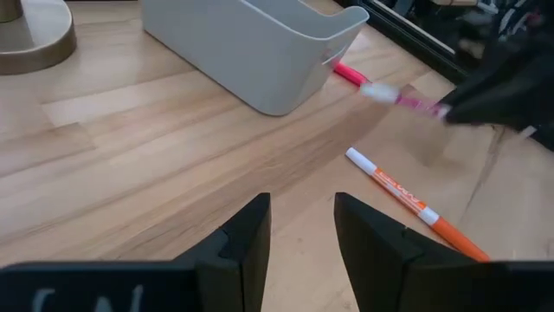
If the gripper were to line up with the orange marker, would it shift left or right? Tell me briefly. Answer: right
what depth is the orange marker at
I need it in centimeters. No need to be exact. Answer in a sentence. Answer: The camera is 23cm from the orange marker.
